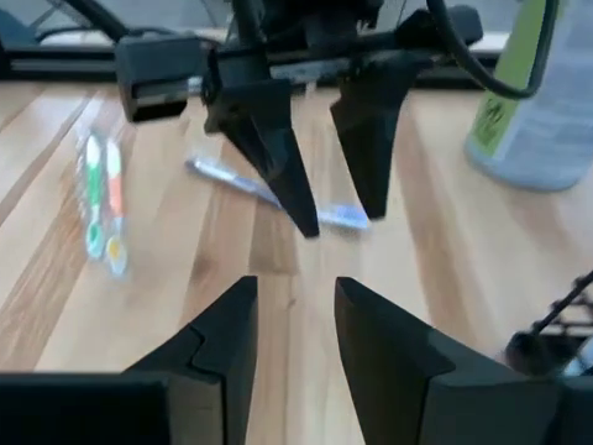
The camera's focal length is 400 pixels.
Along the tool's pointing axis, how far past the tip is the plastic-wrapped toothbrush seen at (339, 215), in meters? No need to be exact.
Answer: 0.23 meters
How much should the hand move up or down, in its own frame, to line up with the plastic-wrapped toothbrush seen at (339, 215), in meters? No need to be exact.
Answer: 0.06 meters down
